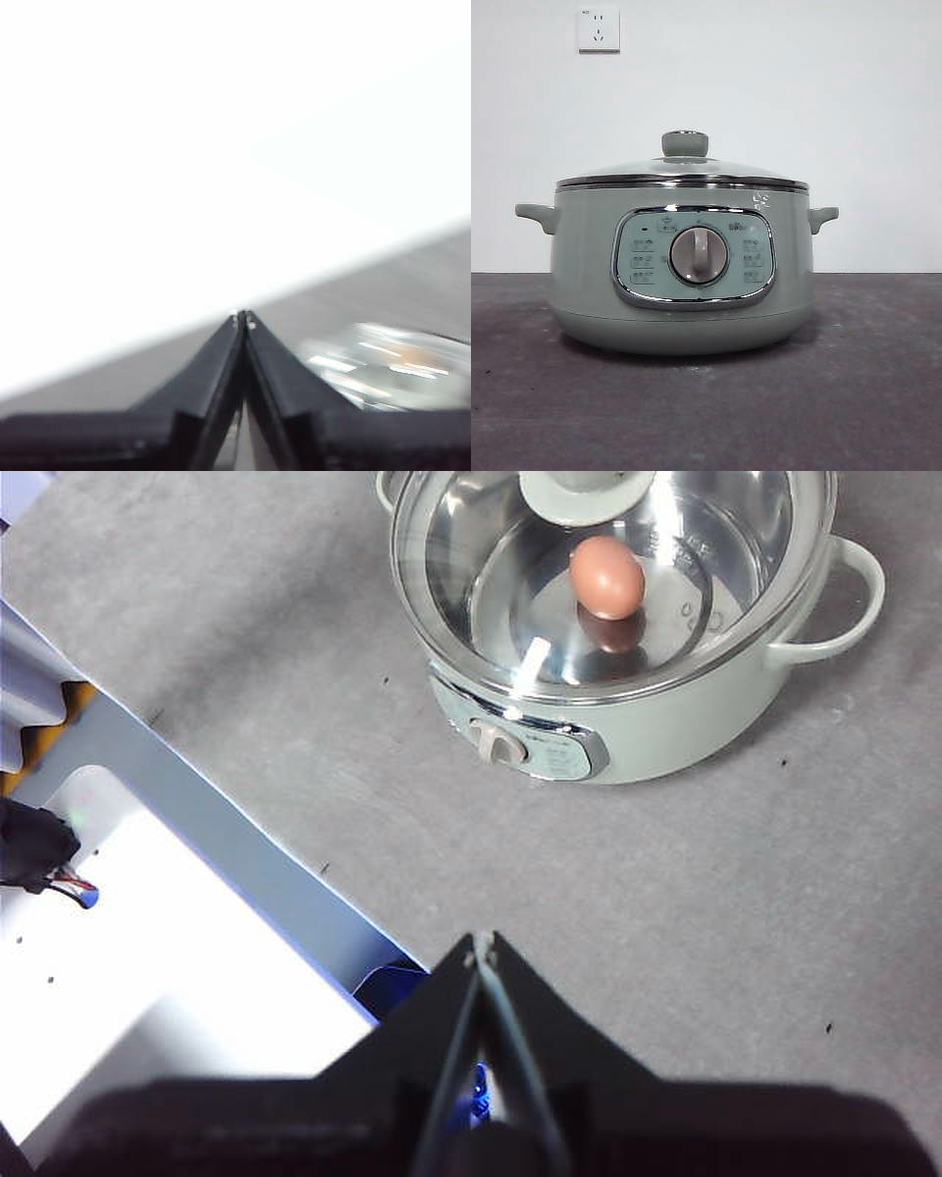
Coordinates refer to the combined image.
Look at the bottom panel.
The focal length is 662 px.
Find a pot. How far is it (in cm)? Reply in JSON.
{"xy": [648, 729], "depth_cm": 36.2}
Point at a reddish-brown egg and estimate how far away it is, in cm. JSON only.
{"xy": [607, 574], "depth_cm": 42.2}
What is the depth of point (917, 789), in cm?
41.5
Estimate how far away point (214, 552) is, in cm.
62.0
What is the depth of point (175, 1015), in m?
0.502
